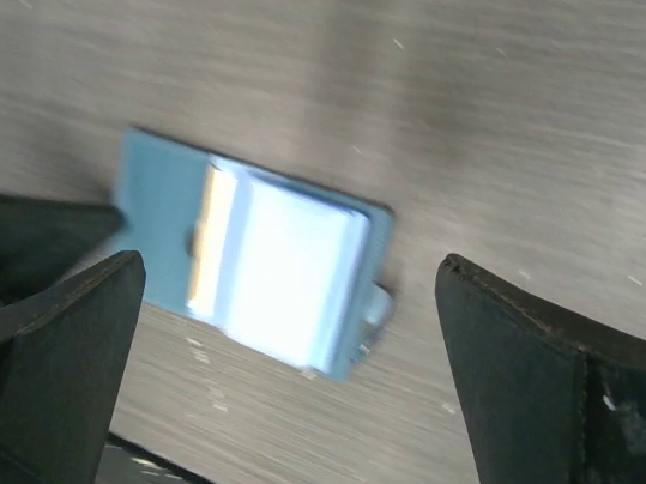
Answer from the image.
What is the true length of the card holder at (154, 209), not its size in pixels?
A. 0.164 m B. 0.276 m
A

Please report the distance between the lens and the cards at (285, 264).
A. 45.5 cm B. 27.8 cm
B

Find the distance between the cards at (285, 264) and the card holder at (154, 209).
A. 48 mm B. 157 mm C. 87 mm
C

